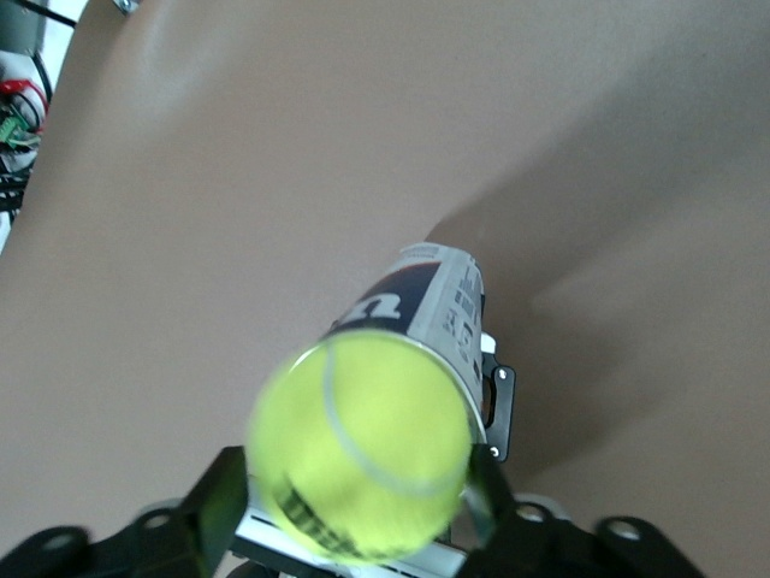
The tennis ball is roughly 65 millimeters across.
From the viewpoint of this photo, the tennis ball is 129 millimeters away.
